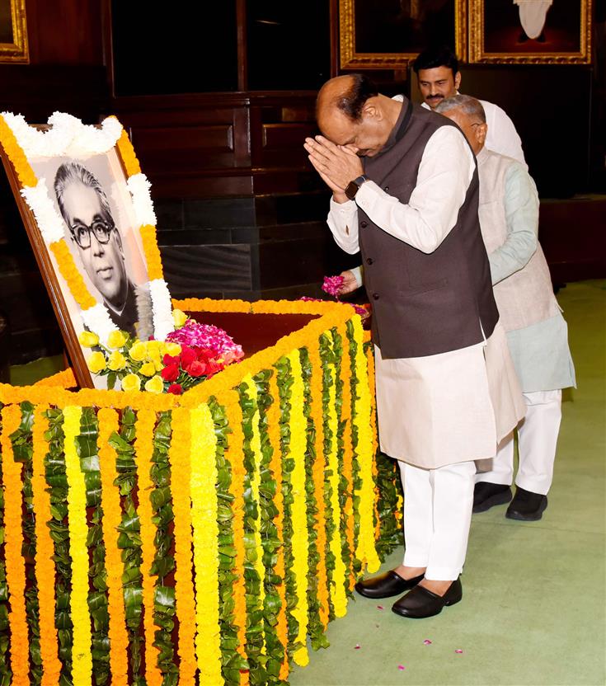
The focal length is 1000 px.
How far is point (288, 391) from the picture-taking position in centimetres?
250

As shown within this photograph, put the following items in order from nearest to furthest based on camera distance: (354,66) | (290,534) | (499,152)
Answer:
(290,534) < (499,152) < (354,66)

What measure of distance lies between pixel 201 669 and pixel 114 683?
0.25 meters

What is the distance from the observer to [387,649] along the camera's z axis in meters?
2.70

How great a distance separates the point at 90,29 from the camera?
279 inches

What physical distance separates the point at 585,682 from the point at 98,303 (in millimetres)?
1537

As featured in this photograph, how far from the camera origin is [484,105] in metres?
3.69

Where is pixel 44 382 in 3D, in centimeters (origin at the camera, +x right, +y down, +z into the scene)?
(-64, 10, 245)

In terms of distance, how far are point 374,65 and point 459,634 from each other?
5.95 meters

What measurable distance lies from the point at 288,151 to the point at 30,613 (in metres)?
5.40

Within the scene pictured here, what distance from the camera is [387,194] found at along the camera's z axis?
102 inches

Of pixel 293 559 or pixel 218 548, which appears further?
pixel 293 559

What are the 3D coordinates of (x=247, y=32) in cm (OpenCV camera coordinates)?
(-39, -222, 711)

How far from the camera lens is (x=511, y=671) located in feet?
8.45

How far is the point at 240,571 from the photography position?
2.26 metres

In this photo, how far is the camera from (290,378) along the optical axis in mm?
2518

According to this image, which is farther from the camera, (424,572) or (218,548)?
(424,572)

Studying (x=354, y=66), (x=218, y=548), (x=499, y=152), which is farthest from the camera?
(x=354, y=66)

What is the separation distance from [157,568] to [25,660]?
0.49 meters

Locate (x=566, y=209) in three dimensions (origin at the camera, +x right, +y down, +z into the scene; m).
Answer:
(2.38, -1.20, 9.00)

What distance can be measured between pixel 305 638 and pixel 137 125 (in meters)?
5.34

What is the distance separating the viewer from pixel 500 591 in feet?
10.00

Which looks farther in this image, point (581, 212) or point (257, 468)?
point (581, 212)
